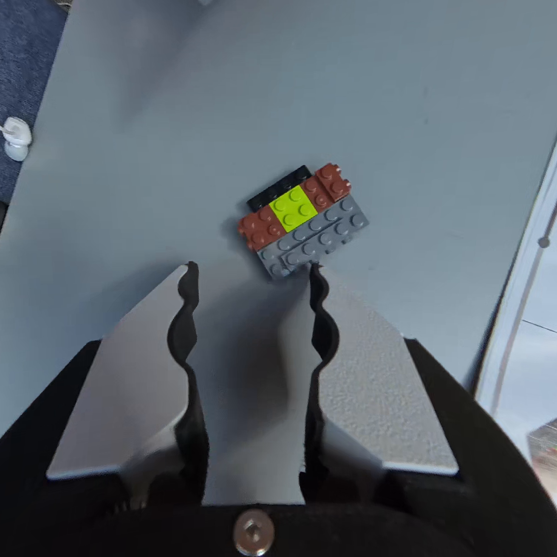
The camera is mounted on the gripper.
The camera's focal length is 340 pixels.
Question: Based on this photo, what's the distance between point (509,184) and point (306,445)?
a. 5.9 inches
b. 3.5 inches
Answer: a

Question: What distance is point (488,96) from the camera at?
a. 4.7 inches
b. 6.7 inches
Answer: b

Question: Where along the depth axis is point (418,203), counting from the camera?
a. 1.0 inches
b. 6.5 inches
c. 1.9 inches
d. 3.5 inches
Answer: b

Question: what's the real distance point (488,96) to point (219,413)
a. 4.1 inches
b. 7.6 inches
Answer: b

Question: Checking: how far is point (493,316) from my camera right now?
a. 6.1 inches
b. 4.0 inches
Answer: a

